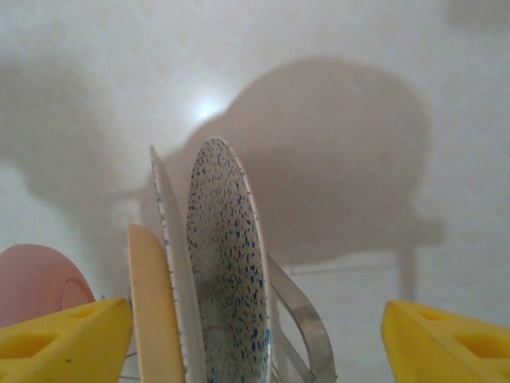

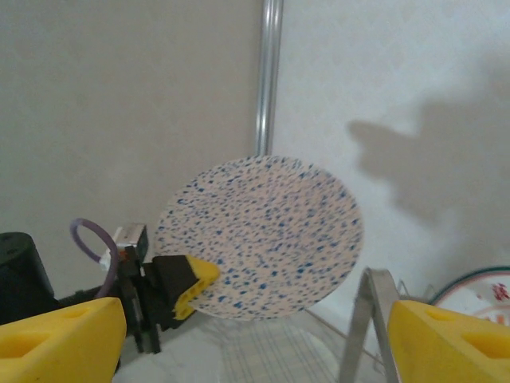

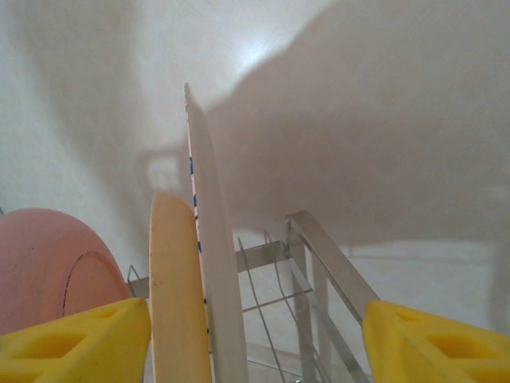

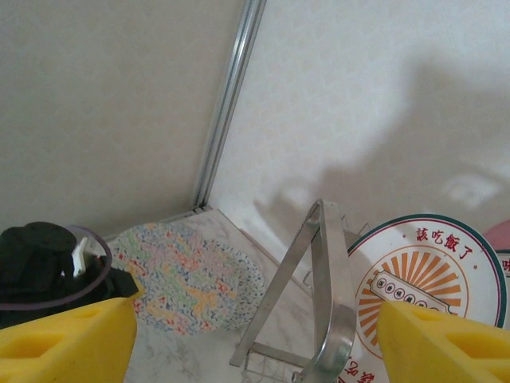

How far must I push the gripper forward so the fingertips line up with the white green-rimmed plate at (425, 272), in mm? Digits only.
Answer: 160
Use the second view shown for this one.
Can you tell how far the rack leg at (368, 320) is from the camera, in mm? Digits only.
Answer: 353
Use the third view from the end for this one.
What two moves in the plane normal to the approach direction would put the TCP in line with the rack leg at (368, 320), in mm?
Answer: right 126, then down 205
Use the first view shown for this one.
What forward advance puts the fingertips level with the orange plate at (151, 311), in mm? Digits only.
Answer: 46
